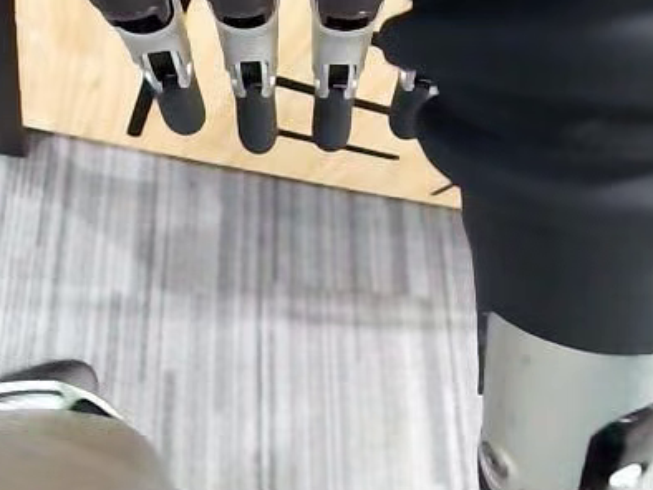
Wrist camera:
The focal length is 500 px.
I'm wondering how far the spot at (272, 408) is from the spot at (347, 216). (in cm) Digits only.
Answer:
32.1
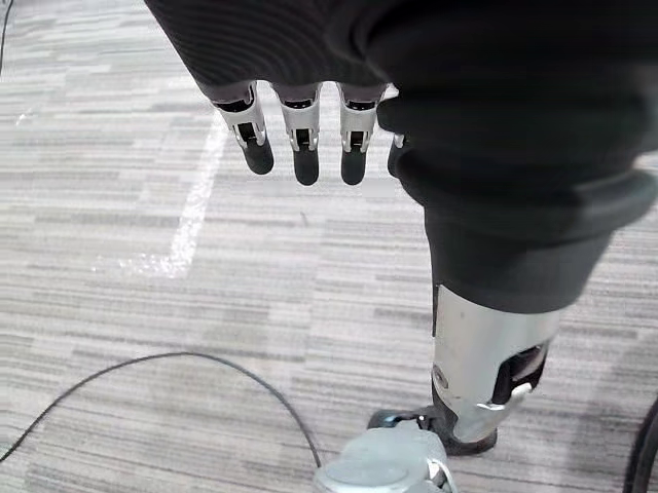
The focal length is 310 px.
I'm wondering how far the spot at (139, 348) is from the spot at (408, 440). (in cm) Digits only.
Answer:
51.9
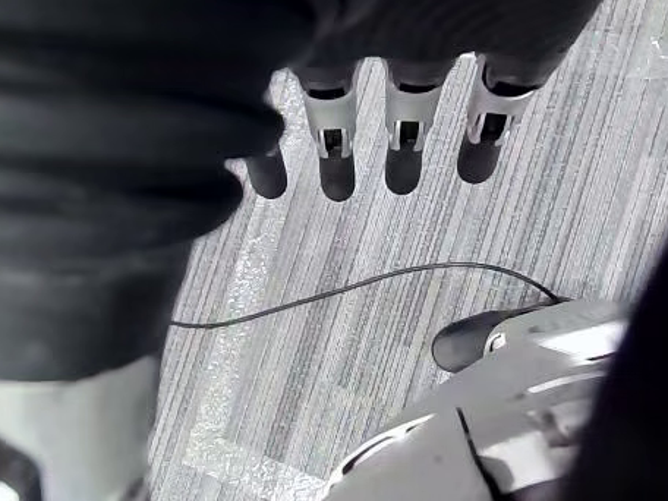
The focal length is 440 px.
I'm wondering how far the spot at (617, 239) is from the spot at (435, 312). (in cm) Digits only.
Answer:
22.5
